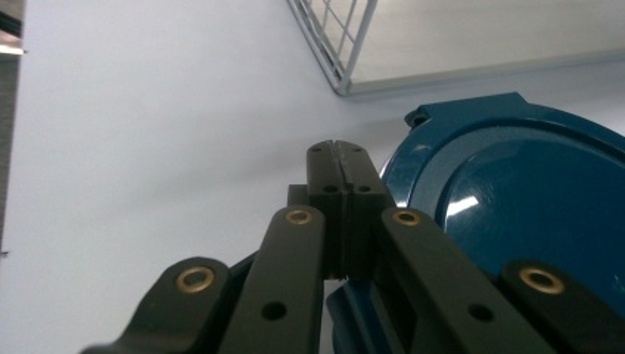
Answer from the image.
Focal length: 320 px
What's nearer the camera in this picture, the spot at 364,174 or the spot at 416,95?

The spot at 364,174

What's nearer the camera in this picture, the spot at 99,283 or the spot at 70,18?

The spot at 99,283

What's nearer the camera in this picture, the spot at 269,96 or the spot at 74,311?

The spot at 74,311

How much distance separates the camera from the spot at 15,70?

172 millimetres

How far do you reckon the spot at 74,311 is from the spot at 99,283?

12 millimetres

